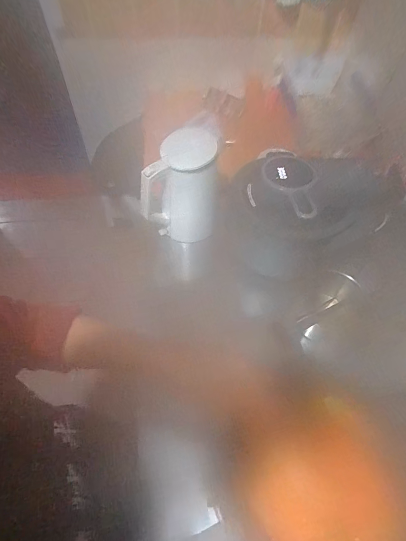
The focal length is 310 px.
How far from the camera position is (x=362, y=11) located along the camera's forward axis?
42.43 inches

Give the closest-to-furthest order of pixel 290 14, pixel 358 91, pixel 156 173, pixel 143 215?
pixel 156 173
pixel 143 215
pixel 290 14
pixel 358 91

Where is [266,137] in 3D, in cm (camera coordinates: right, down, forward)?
(24.9, -52.0, 120.4)

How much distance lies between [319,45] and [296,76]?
5.36 inches

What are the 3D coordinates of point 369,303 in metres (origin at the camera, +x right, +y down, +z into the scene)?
(0.383, 0.075, 0.707)

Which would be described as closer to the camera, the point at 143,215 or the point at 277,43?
the point at 143,215

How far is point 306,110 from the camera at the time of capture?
1188 mm

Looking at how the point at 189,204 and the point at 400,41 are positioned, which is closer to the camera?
the point at 189,204

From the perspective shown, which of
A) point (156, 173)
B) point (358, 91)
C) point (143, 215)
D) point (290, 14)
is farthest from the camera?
point (358, 91)

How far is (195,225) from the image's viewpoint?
81.5 centimetres

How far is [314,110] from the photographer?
1.186 metres

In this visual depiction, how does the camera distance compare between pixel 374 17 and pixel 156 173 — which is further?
pixel 374 17

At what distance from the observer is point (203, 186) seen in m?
0.713

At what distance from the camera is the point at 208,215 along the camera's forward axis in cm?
79.5

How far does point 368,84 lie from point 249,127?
47.4cm

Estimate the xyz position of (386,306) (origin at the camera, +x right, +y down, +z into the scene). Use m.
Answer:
(0.416, 0.082, 0.696)

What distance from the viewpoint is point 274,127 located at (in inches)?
46.93

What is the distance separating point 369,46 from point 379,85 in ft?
0.464

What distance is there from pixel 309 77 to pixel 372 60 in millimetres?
228

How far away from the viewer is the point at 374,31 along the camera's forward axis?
1096mm

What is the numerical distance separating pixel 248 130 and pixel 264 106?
0.333 ft

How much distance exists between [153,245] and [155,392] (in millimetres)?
388

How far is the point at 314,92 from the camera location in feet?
3.882
